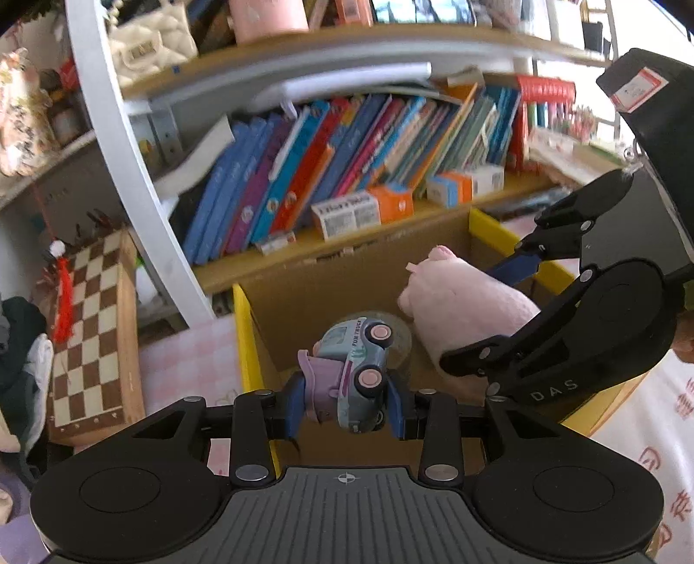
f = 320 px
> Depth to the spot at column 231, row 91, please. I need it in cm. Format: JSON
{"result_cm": 48.3}
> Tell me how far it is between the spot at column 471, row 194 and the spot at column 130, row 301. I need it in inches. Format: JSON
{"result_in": 20.8}
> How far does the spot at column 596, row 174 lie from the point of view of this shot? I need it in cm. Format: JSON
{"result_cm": 38.9}
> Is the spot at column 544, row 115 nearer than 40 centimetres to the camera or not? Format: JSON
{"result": false}
